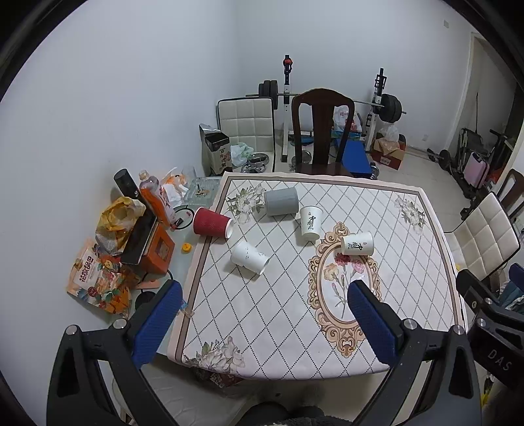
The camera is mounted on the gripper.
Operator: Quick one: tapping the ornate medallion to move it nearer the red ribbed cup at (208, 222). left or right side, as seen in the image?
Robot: right
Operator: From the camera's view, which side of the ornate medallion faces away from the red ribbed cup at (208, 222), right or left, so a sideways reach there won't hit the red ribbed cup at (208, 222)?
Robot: right
